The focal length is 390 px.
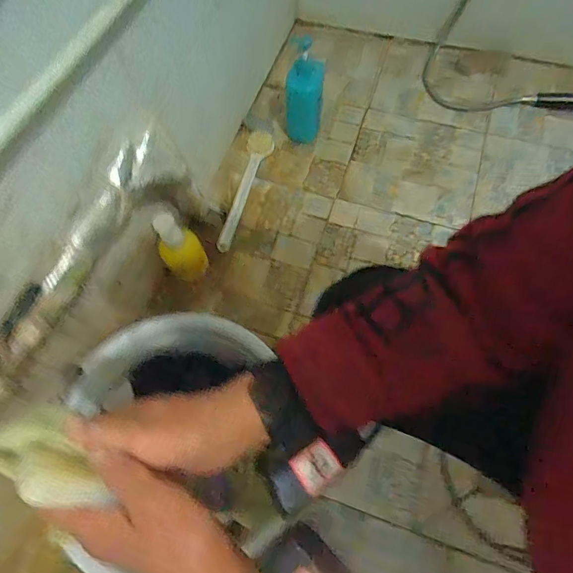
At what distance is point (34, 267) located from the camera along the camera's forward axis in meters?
0.504

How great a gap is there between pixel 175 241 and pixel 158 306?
0.181m

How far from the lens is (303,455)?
258 millimetres

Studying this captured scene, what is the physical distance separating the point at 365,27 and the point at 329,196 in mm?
653

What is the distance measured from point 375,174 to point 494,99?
471mm

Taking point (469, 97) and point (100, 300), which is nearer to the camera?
point (100, 300)

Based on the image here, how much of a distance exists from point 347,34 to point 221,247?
876mm

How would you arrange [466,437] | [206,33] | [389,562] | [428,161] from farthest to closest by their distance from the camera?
[428,161] → [206,33] → [389,562] → [466,437]

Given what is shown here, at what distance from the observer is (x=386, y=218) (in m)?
0.938

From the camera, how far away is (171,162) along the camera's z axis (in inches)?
22.61

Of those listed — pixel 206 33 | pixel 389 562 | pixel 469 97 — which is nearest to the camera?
pixel 389 562

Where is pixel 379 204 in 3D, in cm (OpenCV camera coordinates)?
(22.3, -19.7, 94.8)

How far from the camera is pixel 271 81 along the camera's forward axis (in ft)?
3.580

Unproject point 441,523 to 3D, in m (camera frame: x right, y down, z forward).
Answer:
(0.259, 0.398, 0.659)

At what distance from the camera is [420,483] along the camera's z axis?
2.241 ft

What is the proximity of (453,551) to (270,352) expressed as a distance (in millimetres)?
443

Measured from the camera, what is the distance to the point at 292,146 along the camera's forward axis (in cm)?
109.3

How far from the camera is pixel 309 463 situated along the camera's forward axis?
0.844 ft

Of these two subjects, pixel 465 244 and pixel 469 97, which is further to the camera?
pixel 469 97

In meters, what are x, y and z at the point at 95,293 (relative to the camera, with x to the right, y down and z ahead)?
(-0.306, 0.012, 0.631)

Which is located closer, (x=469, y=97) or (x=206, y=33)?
(x=206, y=33)

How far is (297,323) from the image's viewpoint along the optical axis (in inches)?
32.08

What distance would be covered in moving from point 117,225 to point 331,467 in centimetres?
42.8
